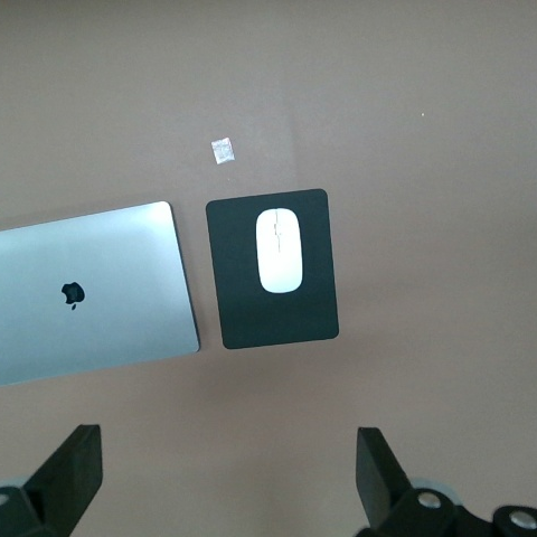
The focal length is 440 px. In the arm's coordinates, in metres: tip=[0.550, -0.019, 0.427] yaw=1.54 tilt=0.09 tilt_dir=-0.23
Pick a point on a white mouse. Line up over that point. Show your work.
White mouse: pixel (278, 224)
Going straight down, the gripper lands at: (255, 264)
Error right in the image ≈ 0.031 m
Error up in the image ≈ 0.054 m
Image right, in the arm's axes = (cos(yaw), sin(yaw)) = (cos(1.54), sin(1.54)) = (0.031, 1.000)
Image up, in the arm's axes = (-sin(yaw), cos(yaw)) = (-1.000, 0.031)
Move = error right × image right + error up × image up = 0.031 × (0.031, 1.000) + 0.054 × (-1.000, 0.031) = (-0.053, 0.033) m
Target = tip + move = (0.550, -0.019) + (-0.053, 0.033) = (0.497, 0.014) m
Distance to move = √((-0.053)² + 0.033²) = 0.062 m
Lined up to begin with (within 0.02 m)? 0.062 ≥ 0.02, so no
